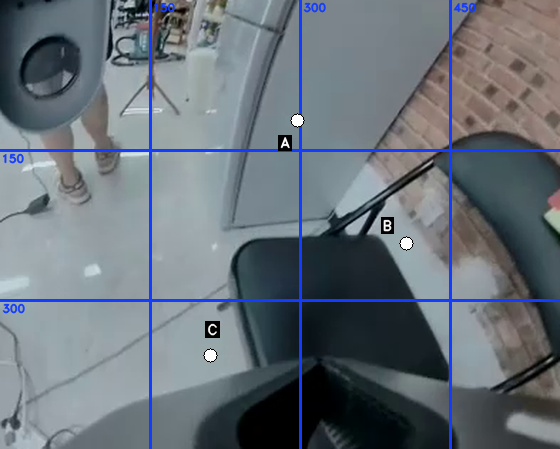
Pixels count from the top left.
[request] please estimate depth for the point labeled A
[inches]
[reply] 23.5 inches
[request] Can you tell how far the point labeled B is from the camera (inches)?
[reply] 28.5 inches
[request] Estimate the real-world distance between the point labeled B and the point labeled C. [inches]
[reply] 30.5 inches
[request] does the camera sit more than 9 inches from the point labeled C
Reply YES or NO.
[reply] YES
